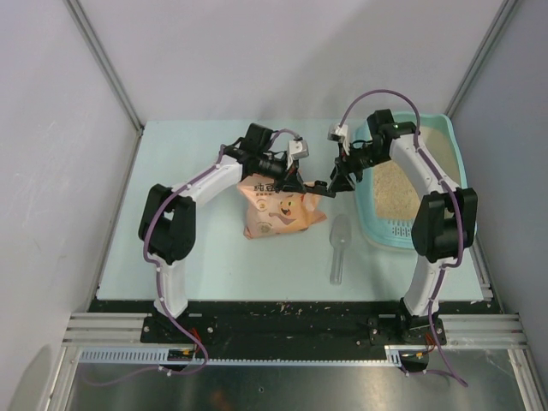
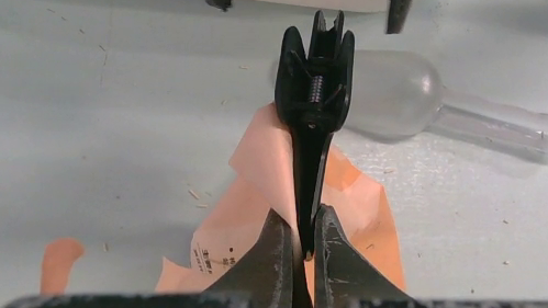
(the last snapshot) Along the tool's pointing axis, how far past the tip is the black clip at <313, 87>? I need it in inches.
1 inch or so.

